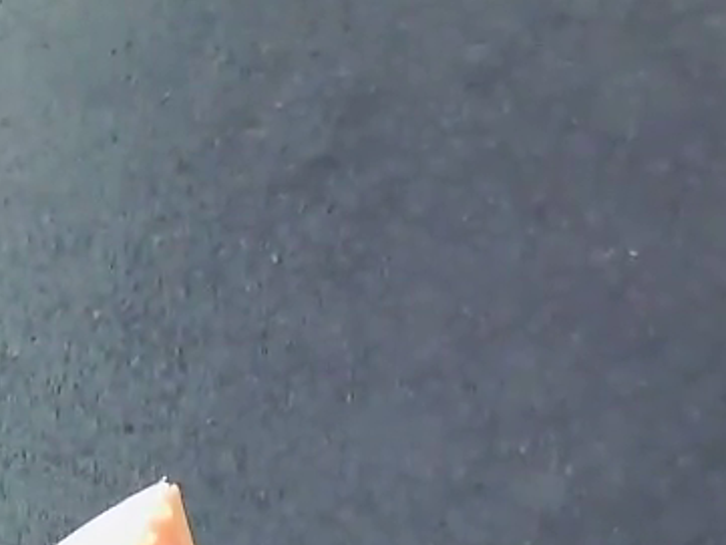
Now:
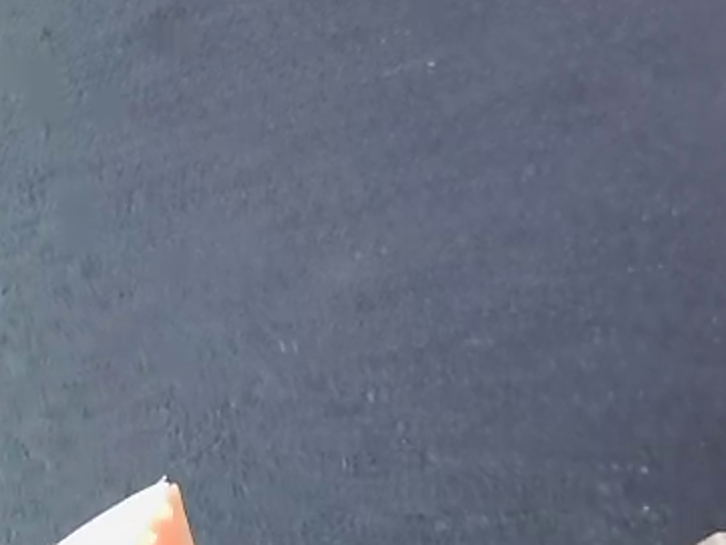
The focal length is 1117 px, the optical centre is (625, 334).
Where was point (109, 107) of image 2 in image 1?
[261, 269]
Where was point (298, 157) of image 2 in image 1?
[481, 353]
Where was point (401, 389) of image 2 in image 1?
out of view
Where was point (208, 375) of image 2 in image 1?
out of view
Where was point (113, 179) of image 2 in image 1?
[267, 357]
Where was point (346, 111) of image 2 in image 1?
[535, 303]
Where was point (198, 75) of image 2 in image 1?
[364, 242]
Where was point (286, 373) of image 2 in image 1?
out of view
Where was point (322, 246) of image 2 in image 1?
[508, 459]
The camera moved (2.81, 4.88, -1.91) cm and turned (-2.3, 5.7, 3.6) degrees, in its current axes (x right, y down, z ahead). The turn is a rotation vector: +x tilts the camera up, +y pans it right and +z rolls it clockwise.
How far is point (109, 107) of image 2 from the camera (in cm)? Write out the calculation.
In image 1: (261, 269)
Lens distortion: too large to triangulate
Estimated depth: about 31.2 cm
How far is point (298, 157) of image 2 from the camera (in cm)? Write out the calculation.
In image 1: (481, 353)
Lens distortion: too large to triangulate
Estimated depth: about 31.4 cm
